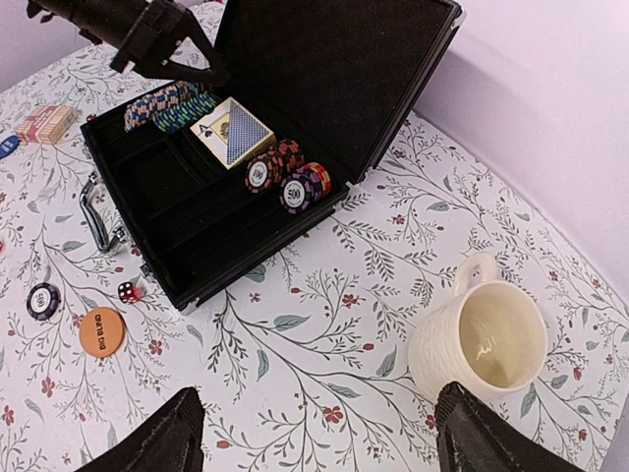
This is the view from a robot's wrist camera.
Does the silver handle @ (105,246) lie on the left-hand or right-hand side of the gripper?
left

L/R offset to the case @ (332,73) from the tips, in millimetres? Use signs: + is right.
+17

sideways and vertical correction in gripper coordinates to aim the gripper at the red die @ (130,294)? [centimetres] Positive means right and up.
[-16.9, -7.7]

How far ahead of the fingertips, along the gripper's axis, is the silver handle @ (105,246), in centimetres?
20.0

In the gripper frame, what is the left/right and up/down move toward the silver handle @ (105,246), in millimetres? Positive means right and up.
[-214, -50]

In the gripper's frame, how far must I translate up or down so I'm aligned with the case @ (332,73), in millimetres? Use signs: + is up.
+102

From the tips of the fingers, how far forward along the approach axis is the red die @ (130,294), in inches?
6.2

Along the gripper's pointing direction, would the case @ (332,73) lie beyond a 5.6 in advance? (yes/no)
yes

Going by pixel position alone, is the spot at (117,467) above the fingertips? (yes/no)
no

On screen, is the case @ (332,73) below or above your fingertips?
above

